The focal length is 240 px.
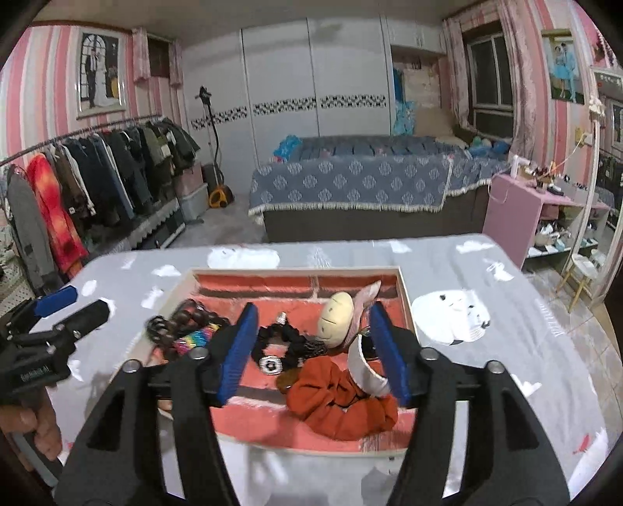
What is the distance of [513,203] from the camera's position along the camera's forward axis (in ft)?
3.69

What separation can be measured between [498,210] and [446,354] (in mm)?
1610

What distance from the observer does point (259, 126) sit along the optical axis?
3016 millimetres

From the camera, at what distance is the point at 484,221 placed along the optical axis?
1464 millimetres

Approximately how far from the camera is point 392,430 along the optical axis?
158mm

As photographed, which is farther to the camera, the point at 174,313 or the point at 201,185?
the point at 201,185

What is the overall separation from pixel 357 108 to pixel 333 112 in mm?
329

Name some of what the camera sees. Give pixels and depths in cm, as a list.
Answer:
- grey tablecloth (506,311): 23.7 cm
- orange scrunchie (343,401): 17.7 cm
- bed (370,182): 138.3 cm
- rainbow hair clip (195,337): 23.1 cm
- shallow box (405,300): 27.0 cm
- cream plush ball (337,311): 23.0 cm

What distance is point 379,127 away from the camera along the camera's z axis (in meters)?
2.96

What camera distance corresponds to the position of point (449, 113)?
2640 mm

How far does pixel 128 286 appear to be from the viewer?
389 millimetres

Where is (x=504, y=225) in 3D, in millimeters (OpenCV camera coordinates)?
(1322, -149, 1249)

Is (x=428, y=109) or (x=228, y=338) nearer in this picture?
(x=228, y=338)

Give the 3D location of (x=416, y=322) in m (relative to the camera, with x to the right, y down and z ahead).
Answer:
(0.128, 0.092, 0.264)

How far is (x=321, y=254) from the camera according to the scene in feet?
1.40

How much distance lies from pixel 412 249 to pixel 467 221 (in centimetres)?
145.4

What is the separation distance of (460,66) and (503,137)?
1.09 m

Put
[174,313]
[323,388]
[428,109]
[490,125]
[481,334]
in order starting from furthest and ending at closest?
1. [428,109]
2. [490,125]
3. [174,313]
4. [481,334]
5. [323,388]
